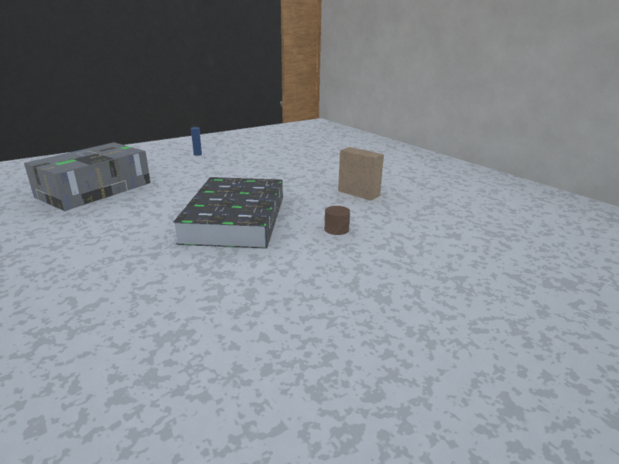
1. Depth check: which is nearer the camera, the box near [87, 175] or the cylinder near [196, 141]?
box
2. the depth at the spot at [248, 401], in cm?
32.9
3. Camera-to-spot at [488, 176] range, in cm?
81.3
4. Let me check the distance from the cylinder near [196, 141] to the box near [87, 175]. Report lengths in cm.
27.8
